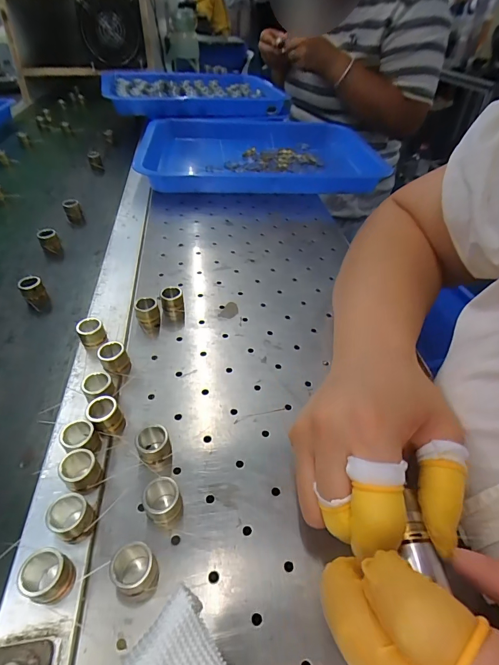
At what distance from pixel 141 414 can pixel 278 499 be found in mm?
113

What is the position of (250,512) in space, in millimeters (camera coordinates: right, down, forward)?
(1, 106, 215)

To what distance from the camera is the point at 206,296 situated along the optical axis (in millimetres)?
367

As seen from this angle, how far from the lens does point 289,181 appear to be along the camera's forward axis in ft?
1.791

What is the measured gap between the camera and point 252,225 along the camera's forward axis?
0.488 m

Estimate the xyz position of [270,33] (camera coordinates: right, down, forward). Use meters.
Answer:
(0.060, -0.865, 1.052)

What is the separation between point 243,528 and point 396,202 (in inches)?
12.41

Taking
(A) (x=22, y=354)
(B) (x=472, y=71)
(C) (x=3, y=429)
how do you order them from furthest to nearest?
(B) (x=472, y=71), (A) (x=22, y=354), (C) (x=3, y=429)

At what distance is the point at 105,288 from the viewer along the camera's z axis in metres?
0.378

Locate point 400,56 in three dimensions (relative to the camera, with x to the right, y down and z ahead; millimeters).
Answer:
(438, -800, 1057)

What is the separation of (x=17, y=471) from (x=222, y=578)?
0.149 meters

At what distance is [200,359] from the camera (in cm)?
30.3

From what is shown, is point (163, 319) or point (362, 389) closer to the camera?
point (362, 389)

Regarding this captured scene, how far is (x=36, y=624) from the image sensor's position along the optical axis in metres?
0.176

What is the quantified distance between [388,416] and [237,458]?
0.111 metres

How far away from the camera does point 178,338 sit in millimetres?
321

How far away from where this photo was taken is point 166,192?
55.3 cm

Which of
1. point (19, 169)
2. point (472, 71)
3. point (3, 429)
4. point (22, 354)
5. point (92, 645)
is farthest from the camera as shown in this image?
point (472, 71)

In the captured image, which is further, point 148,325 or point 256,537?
point 148,325

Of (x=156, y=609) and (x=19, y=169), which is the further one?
(x=19, y=169)

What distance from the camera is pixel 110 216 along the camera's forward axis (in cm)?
52.2

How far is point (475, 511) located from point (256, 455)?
124mm

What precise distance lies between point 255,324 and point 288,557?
0.191 metres
